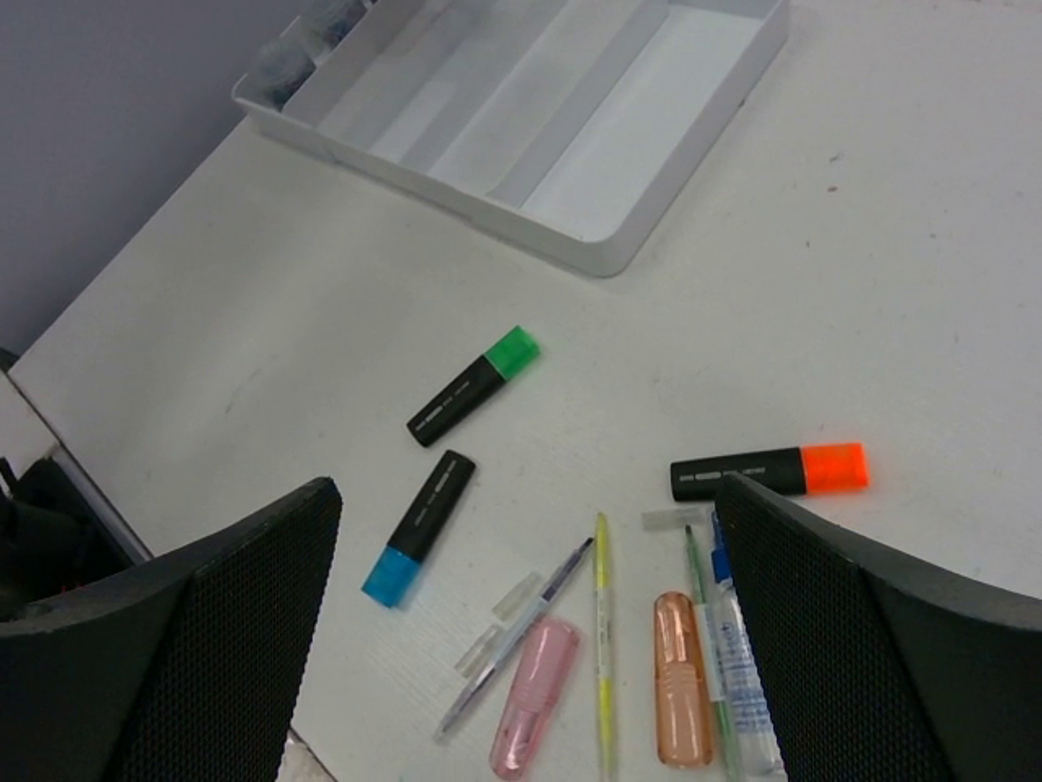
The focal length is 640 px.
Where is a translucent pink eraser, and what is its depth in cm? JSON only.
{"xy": [551, 644], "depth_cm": 35.6}
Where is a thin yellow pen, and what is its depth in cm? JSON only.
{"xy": [606, 716], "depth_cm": 33.8}
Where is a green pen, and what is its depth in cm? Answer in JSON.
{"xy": [707, 636], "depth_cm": 34.0}
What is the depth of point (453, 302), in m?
0.49
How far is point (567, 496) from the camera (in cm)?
39.9
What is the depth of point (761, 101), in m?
0.48
